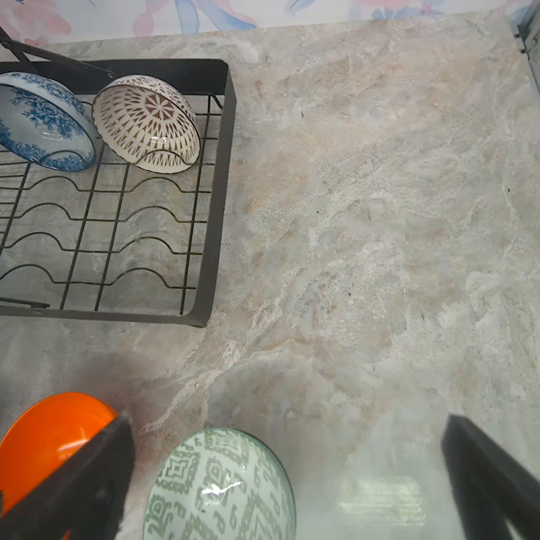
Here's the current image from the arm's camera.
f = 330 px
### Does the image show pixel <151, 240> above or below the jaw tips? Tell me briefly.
In the image, pixel <151, 240> is above the jaw tips.

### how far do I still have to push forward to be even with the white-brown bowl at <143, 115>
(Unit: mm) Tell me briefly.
Approximately 355mm.

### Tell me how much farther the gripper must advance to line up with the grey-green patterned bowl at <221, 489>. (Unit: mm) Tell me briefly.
Approximately 100mm.

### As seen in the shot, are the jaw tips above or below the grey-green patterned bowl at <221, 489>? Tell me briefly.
In the shot, the jaw tips are above the grey-green patterned bowl at <221, 489>.

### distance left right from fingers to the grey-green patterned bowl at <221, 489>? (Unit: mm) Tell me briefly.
55mm to the left.

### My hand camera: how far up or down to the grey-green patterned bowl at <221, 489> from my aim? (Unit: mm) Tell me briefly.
About 209mm down.

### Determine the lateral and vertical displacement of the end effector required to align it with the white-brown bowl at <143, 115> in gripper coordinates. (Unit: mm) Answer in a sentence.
You'd move 169mm to the left and 42mm up.

